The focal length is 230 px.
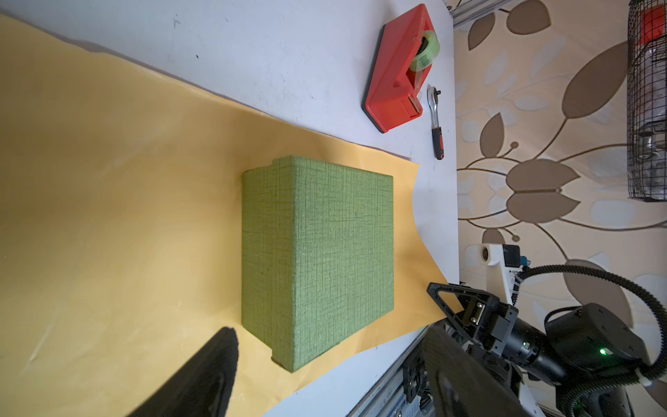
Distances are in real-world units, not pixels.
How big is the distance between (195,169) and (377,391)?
38.2cm

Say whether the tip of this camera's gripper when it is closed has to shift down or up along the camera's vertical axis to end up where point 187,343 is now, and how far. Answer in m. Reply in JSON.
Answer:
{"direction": "down", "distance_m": 0.043}

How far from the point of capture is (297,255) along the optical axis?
0.150 m

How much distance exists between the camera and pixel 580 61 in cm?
52.8

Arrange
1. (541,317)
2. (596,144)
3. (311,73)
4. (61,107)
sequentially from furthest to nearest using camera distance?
(541,317), (596,144), (311,73), (61,107)

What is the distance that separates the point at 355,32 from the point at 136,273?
1.157 feet

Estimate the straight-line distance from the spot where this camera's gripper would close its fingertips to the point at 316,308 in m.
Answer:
0.070

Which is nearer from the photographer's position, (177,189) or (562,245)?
(177,189)

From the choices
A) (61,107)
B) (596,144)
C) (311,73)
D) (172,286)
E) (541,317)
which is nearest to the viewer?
(61,107)

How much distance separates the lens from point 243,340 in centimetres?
20.4

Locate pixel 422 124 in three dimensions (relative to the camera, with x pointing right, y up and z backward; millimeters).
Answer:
(185, 163, -481)

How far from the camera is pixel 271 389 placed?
8.86 inches

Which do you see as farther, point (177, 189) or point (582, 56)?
point (582, 56)

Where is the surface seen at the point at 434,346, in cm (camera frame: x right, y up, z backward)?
(3.8, -4.8, -8.6)

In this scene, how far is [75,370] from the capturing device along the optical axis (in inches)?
5.20

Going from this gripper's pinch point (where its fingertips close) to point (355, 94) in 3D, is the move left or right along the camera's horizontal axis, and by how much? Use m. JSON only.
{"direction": "right", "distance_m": 0.032}

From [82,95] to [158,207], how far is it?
0.232 ft

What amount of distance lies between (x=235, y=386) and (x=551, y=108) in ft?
2.658

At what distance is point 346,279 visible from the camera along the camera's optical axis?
186mm

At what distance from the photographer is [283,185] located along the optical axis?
6.14 inches

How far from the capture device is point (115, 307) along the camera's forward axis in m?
0.144

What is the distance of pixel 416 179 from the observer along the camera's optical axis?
0.461 m

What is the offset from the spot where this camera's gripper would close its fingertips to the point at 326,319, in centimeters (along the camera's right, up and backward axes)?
(-0.4, -2.4, -7.5)

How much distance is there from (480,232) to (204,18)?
2.513 feet

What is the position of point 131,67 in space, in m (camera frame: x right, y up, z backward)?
(-0.131, 0.085, -0.150)

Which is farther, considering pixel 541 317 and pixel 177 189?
pixel 541 317

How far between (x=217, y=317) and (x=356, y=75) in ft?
1.034
